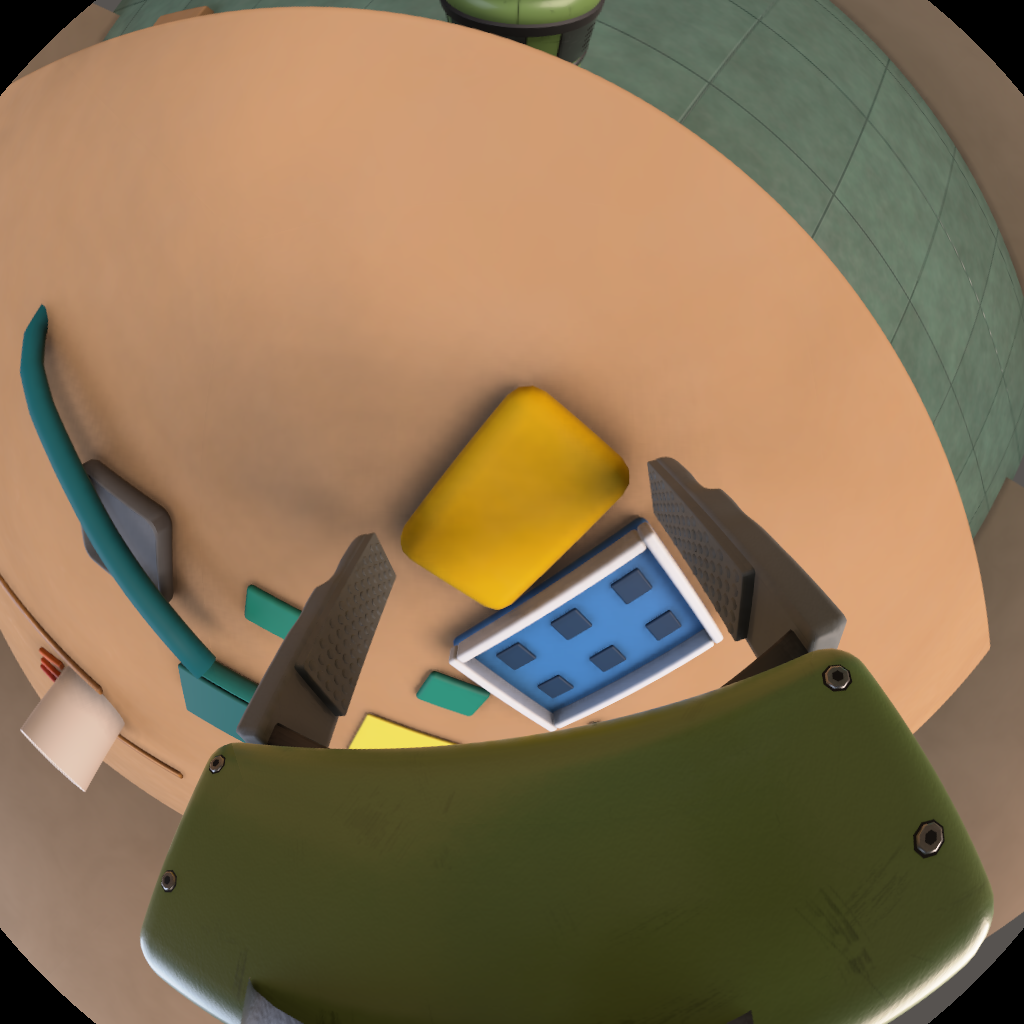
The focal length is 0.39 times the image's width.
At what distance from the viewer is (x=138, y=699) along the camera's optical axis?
0.285 m

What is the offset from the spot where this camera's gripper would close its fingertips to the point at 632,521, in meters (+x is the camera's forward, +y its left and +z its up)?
(0.027, -0.054, 0.000)

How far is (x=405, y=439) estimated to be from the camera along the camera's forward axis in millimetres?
159

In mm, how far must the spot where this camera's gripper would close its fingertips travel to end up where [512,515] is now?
5

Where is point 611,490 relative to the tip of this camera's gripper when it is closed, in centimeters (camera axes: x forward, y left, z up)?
(0.1, -3.7, 1.2)

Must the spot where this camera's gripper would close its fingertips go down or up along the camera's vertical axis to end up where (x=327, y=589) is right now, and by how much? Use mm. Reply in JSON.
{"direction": "down", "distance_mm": 20}

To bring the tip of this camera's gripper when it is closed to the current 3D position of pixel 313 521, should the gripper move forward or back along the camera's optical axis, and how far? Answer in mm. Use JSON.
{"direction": "forward", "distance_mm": 30}

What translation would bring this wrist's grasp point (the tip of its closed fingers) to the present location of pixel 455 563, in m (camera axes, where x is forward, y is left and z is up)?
(0.014, 0.024, -0.017)

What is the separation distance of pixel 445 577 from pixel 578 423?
0.083m

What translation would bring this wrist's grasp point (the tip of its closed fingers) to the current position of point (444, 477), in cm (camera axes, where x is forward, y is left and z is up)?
(0.6, 2.6, 1.8)

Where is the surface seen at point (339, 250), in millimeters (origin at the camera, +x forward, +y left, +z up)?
(123, 68, 103)

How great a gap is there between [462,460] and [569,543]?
54 mm

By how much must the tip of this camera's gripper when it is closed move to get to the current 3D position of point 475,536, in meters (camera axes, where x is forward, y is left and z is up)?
(0.009, 0.015, -0.005)

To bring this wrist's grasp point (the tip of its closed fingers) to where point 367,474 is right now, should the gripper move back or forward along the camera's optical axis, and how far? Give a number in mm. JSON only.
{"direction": "forward", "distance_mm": 20}

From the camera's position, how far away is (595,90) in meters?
0.091

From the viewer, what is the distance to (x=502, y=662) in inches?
8.16

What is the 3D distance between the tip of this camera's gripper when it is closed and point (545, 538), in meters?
0.017

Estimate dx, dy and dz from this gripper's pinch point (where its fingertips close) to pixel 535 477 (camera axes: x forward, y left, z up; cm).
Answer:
(-0.2, -0.8, 1.7)

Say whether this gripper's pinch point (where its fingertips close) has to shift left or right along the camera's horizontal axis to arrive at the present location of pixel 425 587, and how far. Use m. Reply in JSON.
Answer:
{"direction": "left", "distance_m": 0.044}

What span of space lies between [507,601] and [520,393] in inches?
3.48
